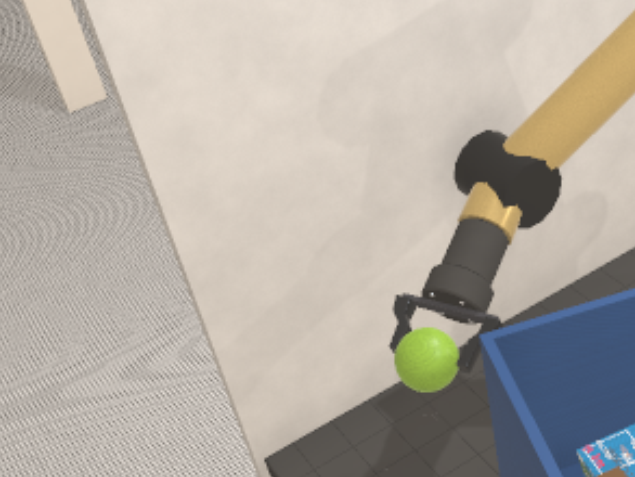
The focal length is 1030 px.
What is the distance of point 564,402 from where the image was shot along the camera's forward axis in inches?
41.00

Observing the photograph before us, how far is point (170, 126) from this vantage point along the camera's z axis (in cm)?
96.4

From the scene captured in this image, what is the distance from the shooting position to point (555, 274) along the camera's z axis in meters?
1.318

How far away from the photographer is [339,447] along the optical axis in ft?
3.940

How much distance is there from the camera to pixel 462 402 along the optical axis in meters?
1.215

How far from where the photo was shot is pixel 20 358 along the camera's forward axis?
2448 mm

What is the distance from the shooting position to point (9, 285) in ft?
8.840
